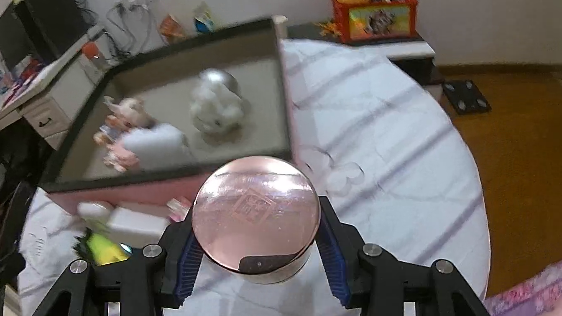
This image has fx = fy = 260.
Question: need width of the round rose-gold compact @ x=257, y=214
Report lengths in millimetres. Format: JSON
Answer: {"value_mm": 45}

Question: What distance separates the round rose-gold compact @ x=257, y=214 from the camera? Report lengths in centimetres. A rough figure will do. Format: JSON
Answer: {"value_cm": 9}

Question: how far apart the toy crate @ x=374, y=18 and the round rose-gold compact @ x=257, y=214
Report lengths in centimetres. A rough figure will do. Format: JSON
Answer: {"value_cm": 98}

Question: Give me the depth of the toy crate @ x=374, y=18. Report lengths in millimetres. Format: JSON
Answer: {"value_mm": 824}

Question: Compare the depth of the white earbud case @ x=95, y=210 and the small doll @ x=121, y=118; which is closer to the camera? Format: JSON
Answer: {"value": "white earbud case"}

